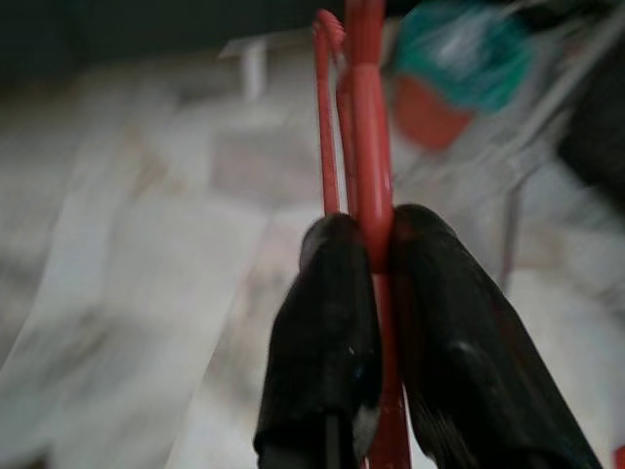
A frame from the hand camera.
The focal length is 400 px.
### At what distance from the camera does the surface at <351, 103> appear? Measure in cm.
Approximately 9 centimetres.

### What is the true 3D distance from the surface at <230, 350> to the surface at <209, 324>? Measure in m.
It comes to 0.07 metres.

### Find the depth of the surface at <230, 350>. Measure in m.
Approximately 0.72 metres.

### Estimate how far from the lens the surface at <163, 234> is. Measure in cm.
It's roughly 83 centimetres from the lens.

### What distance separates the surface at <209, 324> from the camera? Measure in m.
Roughly 0.75 metres from the viewpoint.

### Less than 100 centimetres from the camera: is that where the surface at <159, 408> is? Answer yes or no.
yes

